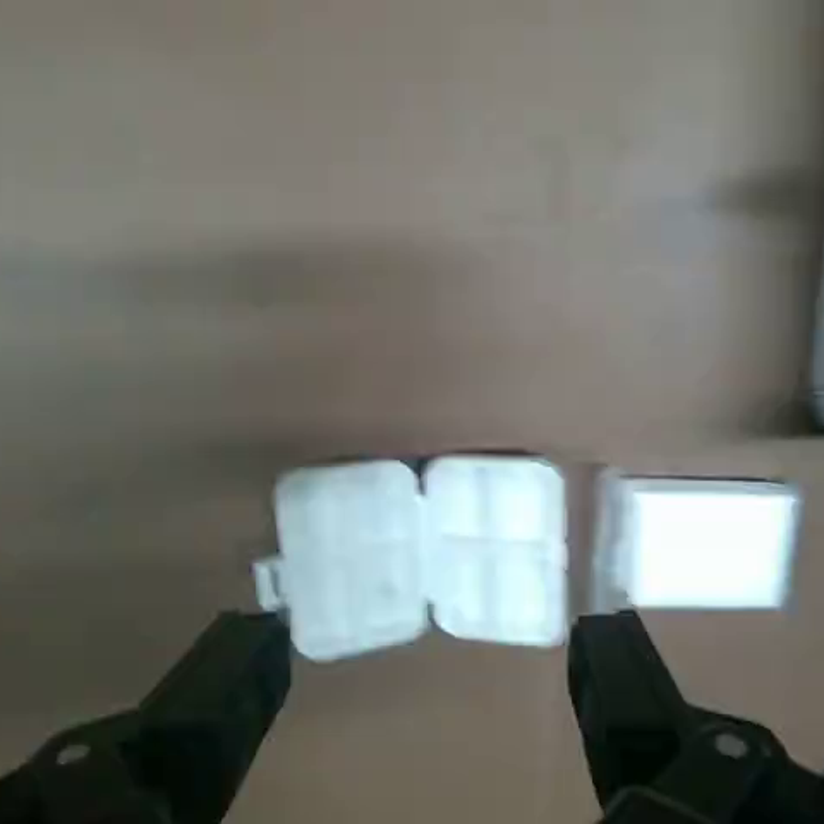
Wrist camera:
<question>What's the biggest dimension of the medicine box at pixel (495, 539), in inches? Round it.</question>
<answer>About 7 in.</answer>
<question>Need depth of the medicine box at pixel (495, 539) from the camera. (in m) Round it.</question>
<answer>Approximately 0.37 m.</answer>
